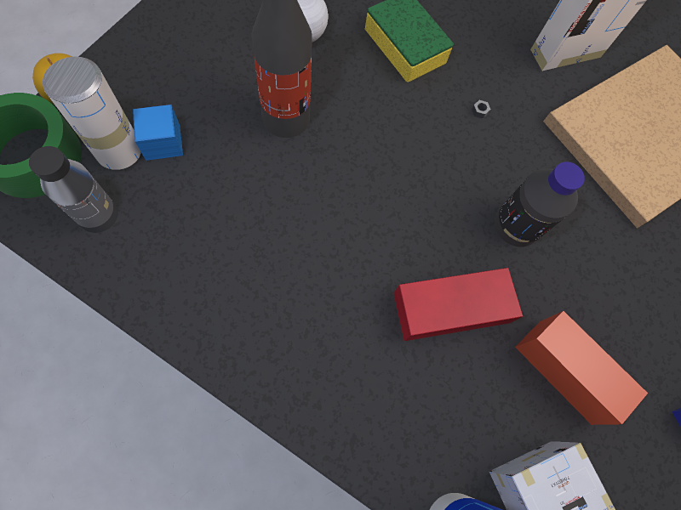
Calculate the distance from the nut @ (479, 112) to point (518, 198). (Unit: inches)
=> 6.4
Calculate the distance from the bottle @ (73, 189) to point (298, 151). (Unit: inches)
=> 9.9
Calculate the distance from the block @ (456, 303) to the sponge @ (408, 36). (Unit: inches)
=> 13.9
Calculate the distance from point (664, 70) to point (559, 141). (Unit: inches)
=> 7.3
Calculate the distance from point (99, 324) to point (345, 120). (Unit: inches)
=> 32.3
Distance of the block @ (456, 303) from the lens (inches)?
=> 20.4
